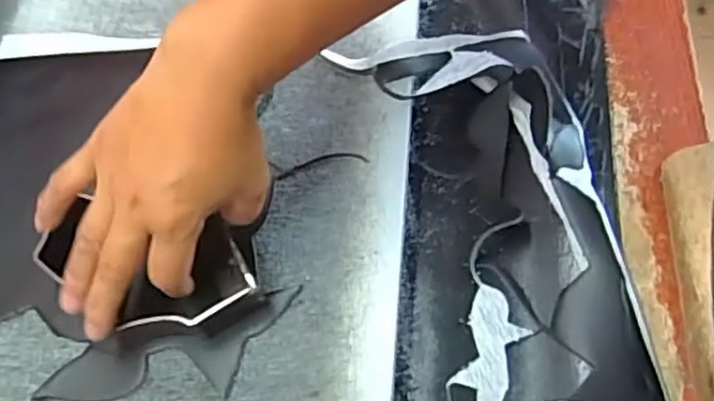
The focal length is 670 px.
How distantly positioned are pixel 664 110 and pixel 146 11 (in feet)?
1.362

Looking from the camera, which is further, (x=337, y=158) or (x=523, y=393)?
(x=337, y=158)

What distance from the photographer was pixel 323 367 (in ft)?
1.365

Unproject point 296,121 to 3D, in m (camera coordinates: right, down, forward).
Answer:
(-0.045, -0.059, 0.501)

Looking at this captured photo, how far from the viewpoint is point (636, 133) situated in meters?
0.492

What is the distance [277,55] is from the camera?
367mm

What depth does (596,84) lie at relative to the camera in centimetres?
50.4

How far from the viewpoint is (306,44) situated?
0.373m

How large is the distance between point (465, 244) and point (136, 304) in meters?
0.223

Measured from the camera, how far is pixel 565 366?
1.399 ft

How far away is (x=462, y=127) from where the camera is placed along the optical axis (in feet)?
1.706

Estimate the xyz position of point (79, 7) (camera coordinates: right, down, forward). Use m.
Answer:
(-0.232, -0.161, 0.565)

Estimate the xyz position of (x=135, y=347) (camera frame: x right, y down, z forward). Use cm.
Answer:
(-14.0, 9.3, 42.8)

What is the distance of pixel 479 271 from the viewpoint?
469mm

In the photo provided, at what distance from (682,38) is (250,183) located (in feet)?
1.185

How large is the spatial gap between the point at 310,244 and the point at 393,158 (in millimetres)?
87

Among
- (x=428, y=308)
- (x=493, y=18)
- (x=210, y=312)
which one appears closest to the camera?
(x=210, y=312)

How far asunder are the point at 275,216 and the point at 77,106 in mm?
191

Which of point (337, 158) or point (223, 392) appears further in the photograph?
point (337, 158)

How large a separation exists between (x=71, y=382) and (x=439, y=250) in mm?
256

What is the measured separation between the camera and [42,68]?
21.28 inches

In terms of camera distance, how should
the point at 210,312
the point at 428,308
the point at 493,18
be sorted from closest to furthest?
the point at 210,312, the point at 428,308, the point at 493,18

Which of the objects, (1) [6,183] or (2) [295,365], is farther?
(1) [6,183]
